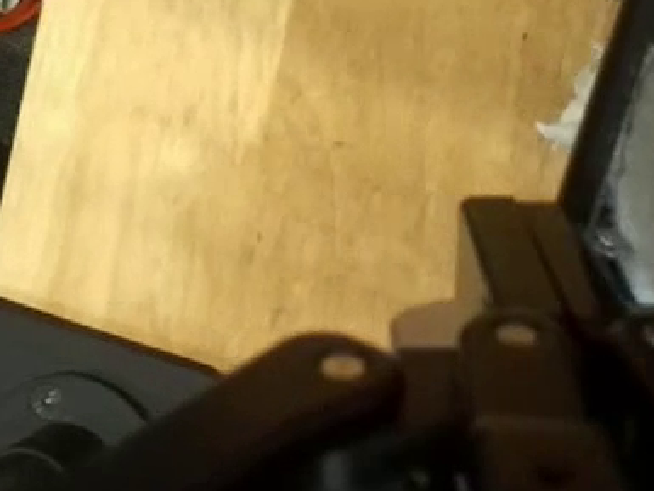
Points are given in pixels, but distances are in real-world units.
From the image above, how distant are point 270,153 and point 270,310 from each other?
4.1cm

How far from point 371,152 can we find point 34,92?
0.10 meters

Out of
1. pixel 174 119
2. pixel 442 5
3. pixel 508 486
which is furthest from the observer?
pixel 174 119

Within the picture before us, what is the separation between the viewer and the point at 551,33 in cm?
30.3

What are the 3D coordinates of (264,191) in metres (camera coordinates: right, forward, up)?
(-0.017, 0.328, 0.015)

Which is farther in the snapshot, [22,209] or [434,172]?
[22,209]

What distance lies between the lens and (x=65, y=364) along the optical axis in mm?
341

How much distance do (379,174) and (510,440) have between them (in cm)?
21.8

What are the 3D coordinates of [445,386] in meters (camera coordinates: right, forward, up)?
(0.012, 0.129, -0.014)

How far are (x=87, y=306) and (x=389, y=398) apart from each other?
9.35 inches

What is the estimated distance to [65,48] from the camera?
1.108 feet

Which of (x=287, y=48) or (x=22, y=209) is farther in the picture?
(x=22, y=209)

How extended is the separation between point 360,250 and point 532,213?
0.535 ft

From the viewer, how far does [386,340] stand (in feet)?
1.07

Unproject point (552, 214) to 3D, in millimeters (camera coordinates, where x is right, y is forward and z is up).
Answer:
(29, 162, 4)

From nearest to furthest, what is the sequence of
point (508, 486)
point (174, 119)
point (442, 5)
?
1. point (508, 486)
2. point (442, 5)
3. point (174, 119)

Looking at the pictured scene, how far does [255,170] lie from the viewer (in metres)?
0.33

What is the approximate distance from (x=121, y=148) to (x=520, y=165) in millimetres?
108

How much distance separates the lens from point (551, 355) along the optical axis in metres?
0.13

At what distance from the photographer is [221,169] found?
330 mm

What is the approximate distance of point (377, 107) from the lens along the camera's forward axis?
31.7 centimetres

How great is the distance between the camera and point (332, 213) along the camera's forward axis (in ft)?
1.06
